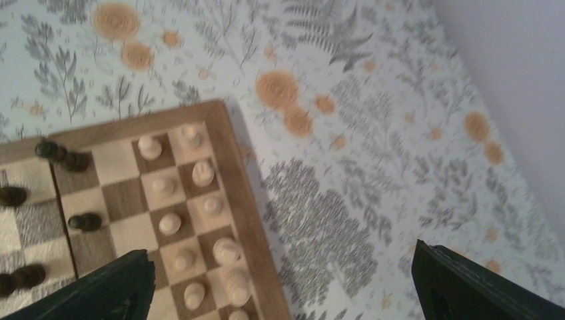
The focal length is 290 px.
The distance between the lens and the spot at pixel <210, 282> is 23.4 centimetres.
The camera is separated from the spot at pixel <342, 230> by 29.6 centimetres.
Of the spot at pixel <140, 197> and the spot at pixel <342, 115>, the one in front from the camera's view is the spot at pixel <140, 197>.
